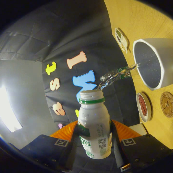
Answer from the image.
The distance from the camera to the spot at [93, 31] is 73.3 centimeters.
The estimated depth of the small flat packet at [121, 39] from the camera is 37.0 centimeters.
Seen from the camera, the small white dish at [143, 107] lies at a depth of 29.9 centimeters.
